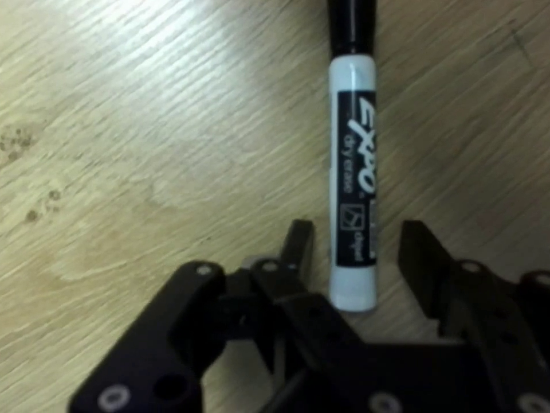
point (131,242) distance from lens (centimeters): 16
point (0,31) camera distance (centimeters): 15
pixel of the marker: (353,178)
